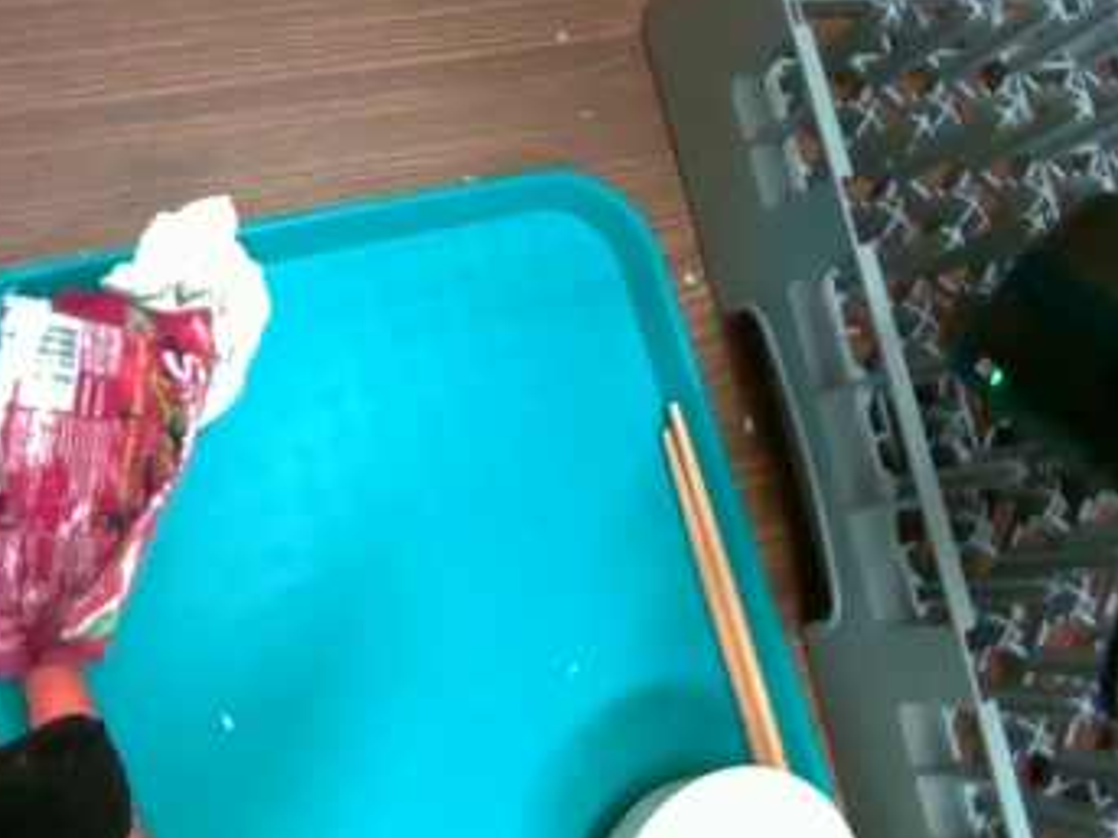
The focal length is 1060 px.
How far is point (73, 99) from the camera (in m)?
0.41
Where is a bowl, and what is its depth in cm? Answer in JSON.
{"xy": [744, 833], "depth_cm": 45.2}
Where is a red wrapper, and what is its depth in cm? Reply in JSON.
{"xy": [99, 360], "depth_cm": 37.0}
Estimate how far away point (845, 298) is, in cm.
44.9
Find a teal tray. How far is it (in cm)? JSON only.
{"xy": [418, 608], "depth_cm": 43.3}
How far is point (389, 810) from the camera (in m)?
0.41
